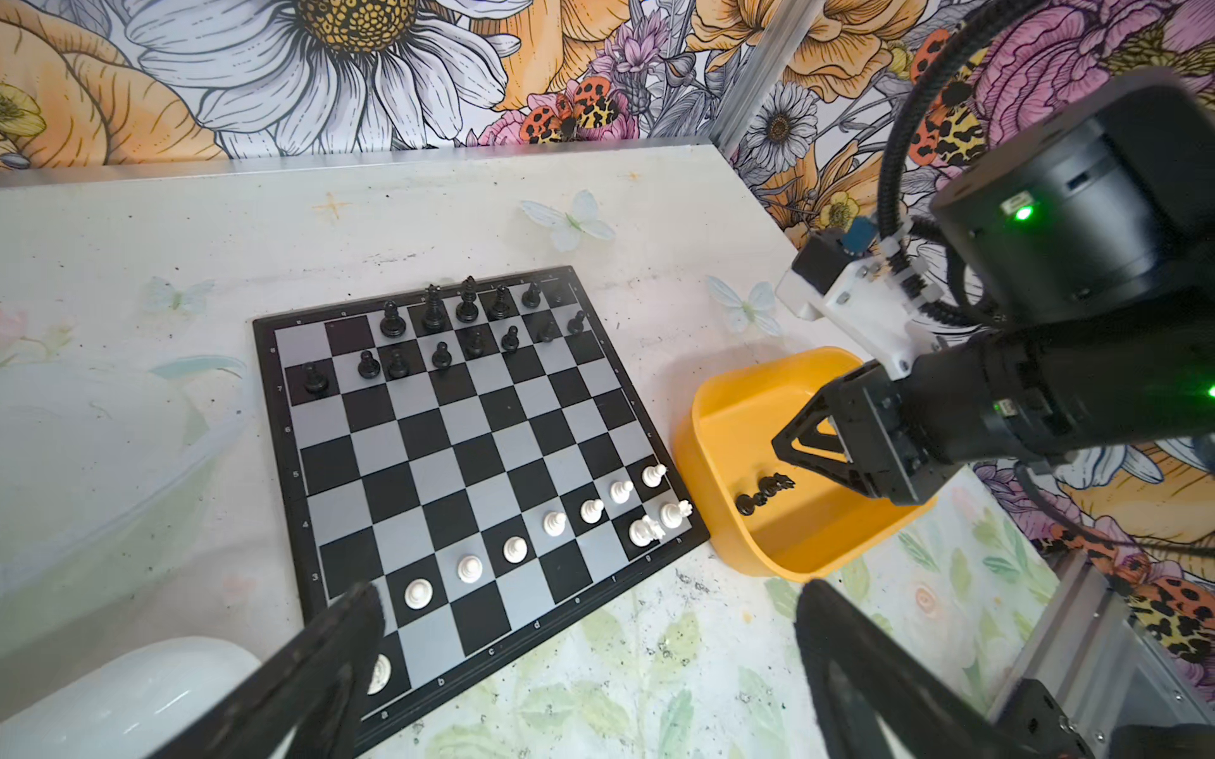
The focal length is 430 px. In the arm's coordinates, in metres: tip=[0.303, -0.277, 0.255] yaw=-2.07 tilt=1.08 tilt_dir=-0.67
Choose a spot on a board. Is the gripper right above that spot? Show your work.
Board: pixel (461, 453)
Where the gripper would land: (484, 654)
Offset right in the picture ≈ -0.034 m
Offset up in the picture ≈ 0.123 m
Picture right, in the arm's axes = (cos(yaw), sin(yaw)) = (cos(-2.07), sin(-2.07)) = (-0.479, -0.878)
Picture up, in the arm's axes = (-sin(yaw), cos(yaw)) = (0.878, -0.479)
Move = offset right × picture right + offset up × picture up = -0.034 × (-0.479, -0.878) + 0.123 × (0.878, -0.479) = (0.124, -0.029) m
Target = tip + move = (0.303, -0.277) + (0.124, -0.029) = (0.427, -0.306) m
Distance to move = √(0.124² + (-0.029)²) = 0.127 m
Lined up (within 0.02 m)? 0.127 ≥ 0.02, so no
